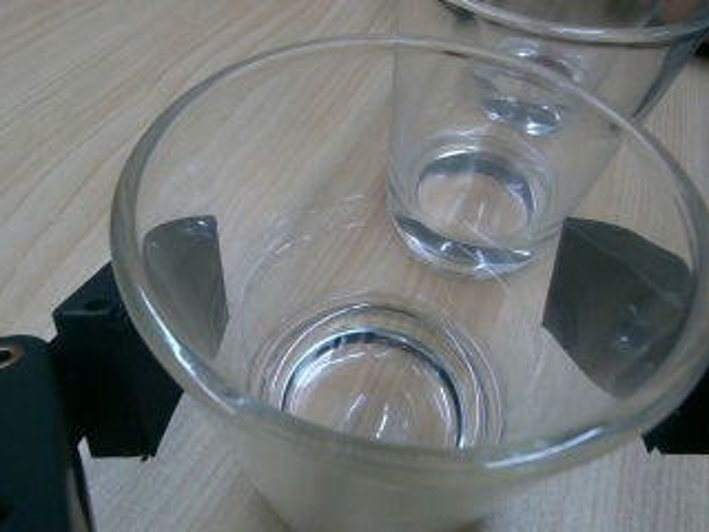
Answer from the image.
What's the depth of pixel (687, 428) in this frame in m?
0.081 meters.

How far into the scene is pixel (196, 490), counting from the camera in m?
The depth is 0.115 meters.

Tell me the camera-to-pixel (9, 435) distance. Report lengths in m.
0.055 meters, roughly.

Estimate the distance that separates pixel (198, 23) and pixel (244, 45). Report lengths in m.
I'd say 0.036 meters.

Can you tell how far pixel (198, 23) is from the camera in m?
Close to 0.259 meters.

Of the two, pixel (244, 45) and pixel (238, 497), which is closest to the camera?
pixel (238, 497)

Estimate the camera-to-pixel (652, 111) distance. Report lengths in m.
Roughly 0.227 meters.

